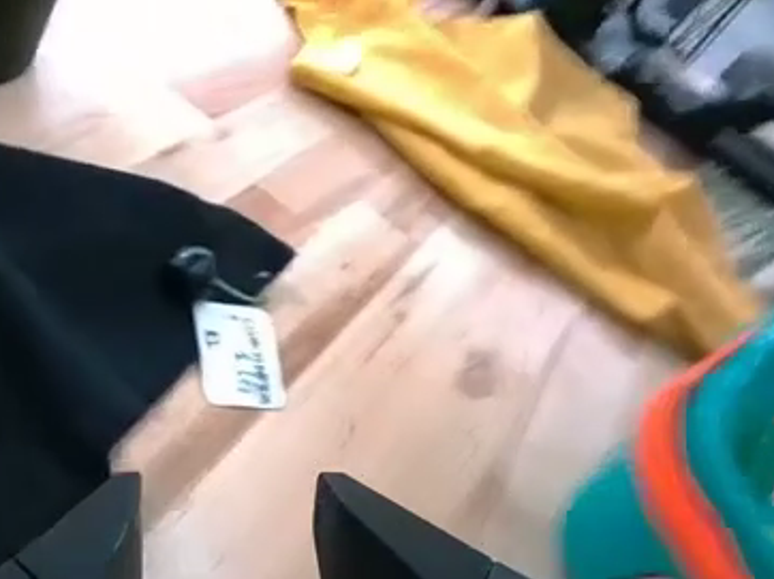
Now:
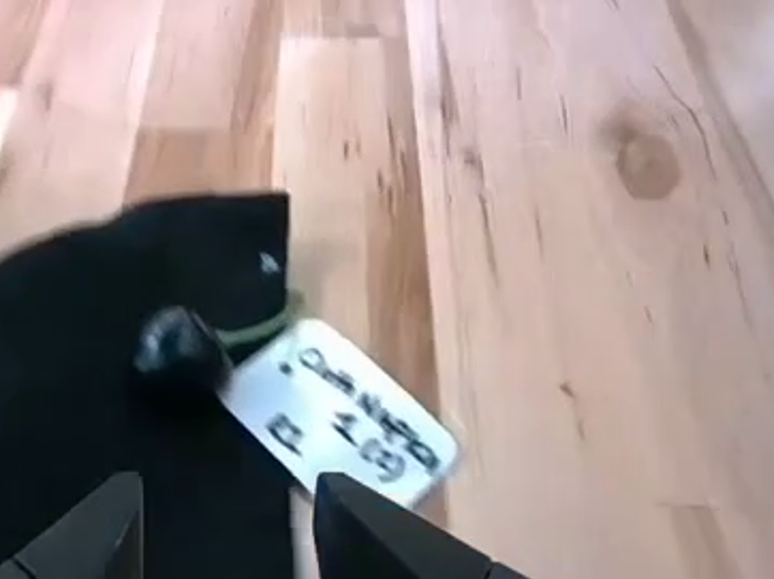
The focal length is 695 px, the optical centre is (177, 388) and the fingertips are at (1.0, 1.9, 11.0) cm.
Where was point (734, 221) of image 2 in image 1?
[496, 429]
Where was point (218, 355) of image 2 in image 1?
[207, 285]
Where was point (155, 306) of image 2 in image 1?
[198, 248]
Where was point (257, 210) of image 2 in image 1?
[277, 251]
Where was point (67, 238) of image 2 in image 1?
[182, 194]
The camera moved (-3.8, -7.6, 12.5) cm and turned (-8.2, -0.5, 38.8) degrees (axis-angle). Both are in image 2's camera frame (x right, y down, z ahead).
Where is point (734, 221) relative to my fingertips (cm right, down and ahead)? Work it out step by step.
Match in image 1: (496, 429)
Lens distortion: small
Corrected for the turn = (496, 429) rotated by (8.2, 0.5, -38.8) degrees = (432, 120)
Shift in x = 432 - 734 = -302 px
Pixels from centre = 432 - 177 = 255 px
Depth = (focal length * move right - pixels from centre * move ahead) / shift = (695 * (-3.8) - 255 * 12.5) / (-302) = (-2641 - 3187.5) / (-302) = -5828.5 / (-302) = 19.3 cm
Right of the camera ≈ 15.7 cm
Down from the camera ≈ -4.7 cm
From the fingertips = (right, down, depth) - fingertips = (15.7, -4.7, 19.3) - (1.0, 1.9, 11.0) = (14.7, -6.6, 8.3) cm
Between the fingers? no
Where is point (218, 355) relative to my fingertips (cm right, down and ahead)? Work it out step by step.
Match in image 1: (207, 285)
Lens distortion: small
Corrected for the turn = (207, 285) rotated by (8.2, 0.5, -38.8) degrees = (107, 190)
Shift in y = 190 - 355 = -165 px
Pixels from centre = 190 - 388 = -198 px
Depth = (focal length * move down - pixels from centre * move ahead) / shift = (695 * (-7.6) - (-198) * 12.5) / (-165) = (-5282 - (-2475)) / (-165) = -2807 / (-165) = 17.0 cm
Right of the camera = (x - centre x) * depth / focal length = (218 - 177) * 17.0 / 695 = 1.0 cm
Down from the camera = (y - centre y) * depth / focal length = (355 - 388) * 17.0 / 695 = -0.8 cm
From the fingertips = (right, down, depth) - fingertips = (1.0, -0.8, 17.0) - (1.0, 1.9, 11.0) = (0.0, -2.7, 6.0) cm
Between the fingers? no
